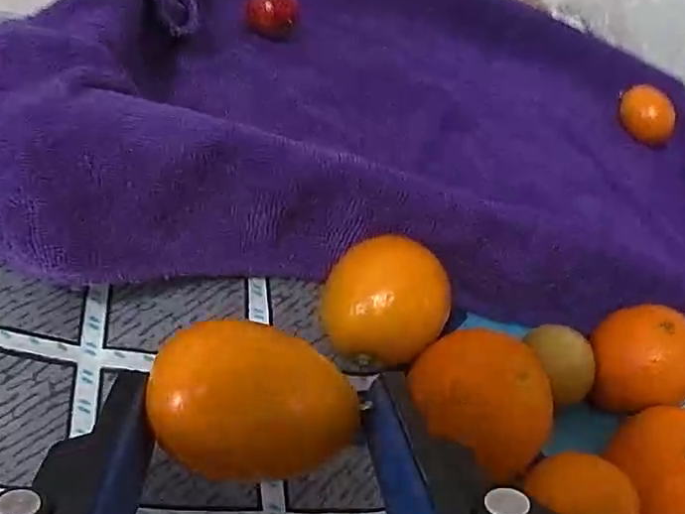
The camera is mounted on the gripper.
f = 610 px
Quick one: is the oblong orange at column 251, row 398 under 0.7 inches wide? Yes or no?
No.
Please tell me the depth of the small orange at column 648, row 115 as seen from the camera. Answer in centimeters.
30 centimeters.
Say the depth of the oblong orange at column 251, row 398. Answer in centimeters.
10 centimeters.
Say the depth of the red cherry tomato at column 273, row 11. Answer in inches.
10 inches.
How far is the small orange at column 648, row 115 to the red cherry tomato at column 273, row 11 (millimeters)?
224 millimeters.
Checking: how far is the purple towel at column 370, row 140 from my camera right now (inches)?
9 inches.
